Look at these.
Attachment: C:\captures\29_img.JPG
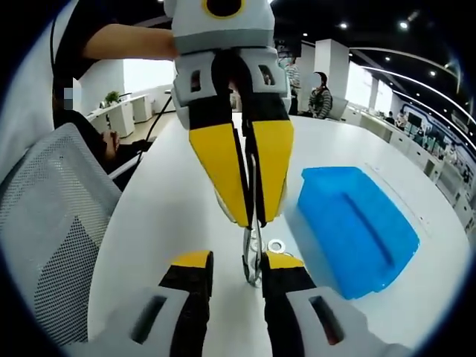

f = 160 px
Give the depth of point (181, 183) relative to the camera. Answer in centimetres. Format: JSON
{"estimate_cm": 23.7}
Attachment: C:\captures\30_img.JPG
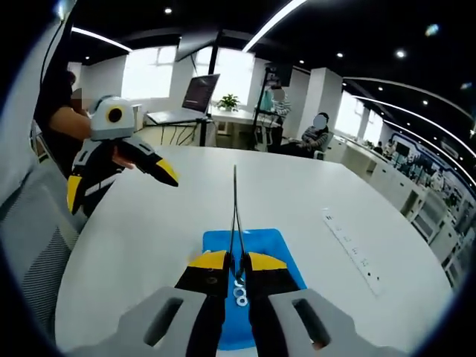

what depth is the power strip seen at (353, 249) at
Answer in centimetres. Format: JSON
{"estimate_cm": 27.4}
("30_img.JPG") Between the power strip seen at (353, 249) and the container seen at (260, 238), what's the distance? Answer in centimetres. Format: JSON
{"estimate_cm": 24.8}
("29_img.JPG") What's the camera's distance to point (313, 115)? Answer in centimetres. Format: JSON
{"estimate_cm": 185.4}
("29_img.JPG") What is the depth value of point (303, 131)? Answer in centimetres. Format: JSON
{"estimate_cm": 48.6}
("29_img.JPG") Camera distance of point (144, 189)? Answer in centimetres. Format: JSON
{"estimate_cm": 21.9}
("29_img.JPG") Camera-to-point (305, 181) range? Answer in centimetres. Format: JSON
{"estimate_cm": 17.9}
